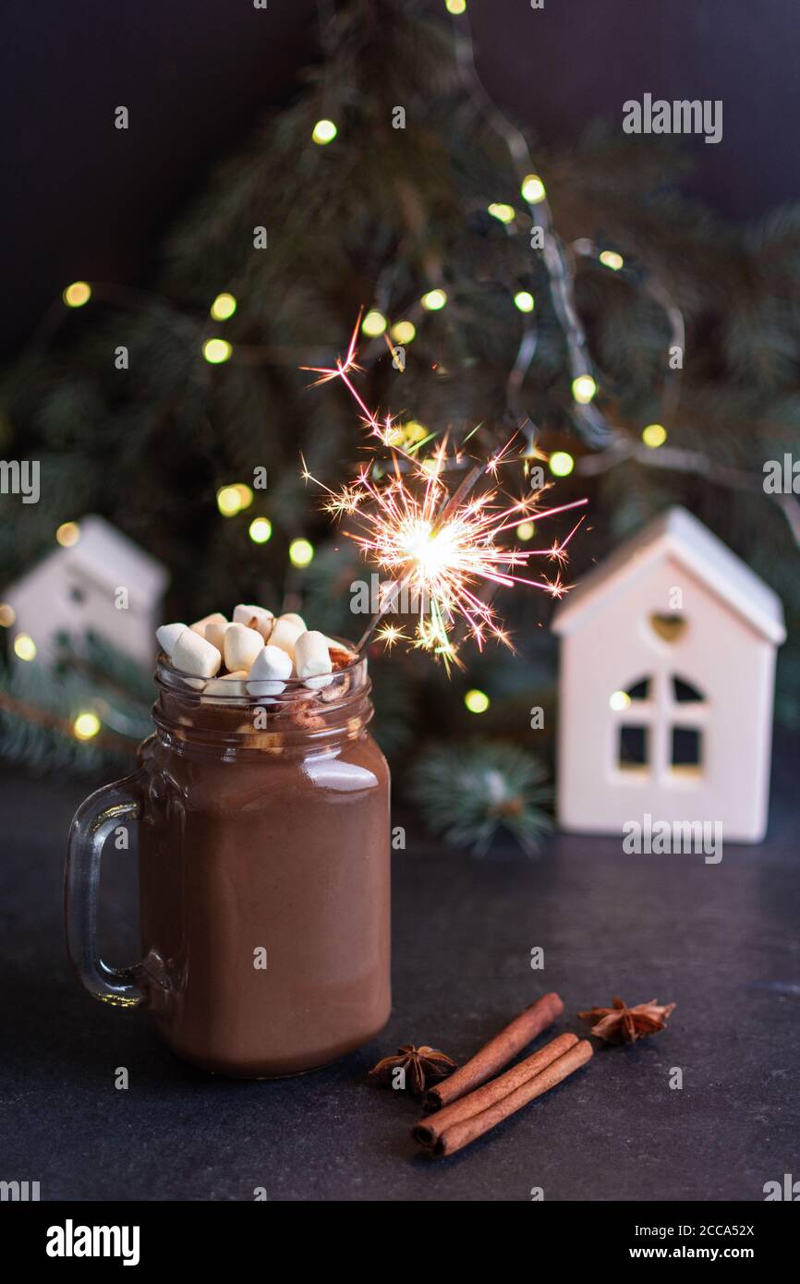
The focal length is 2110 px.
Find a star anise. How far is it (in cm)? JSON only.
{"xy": [627, 1021], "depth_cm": 69.8}
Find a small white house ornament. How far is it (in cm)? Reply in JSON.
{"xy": [667, 687], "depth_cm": 86.6}
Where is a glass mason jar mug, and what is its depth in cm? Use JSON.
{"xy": [250, 876], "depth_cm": 64.6}
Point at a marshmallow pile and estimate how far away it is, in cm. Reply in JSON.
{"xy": [250, 654], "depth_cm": 65.7}
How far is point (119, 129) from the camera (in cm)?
98.0
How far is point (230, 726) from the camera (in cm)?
64.6
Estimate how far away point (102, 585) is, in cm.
93.7
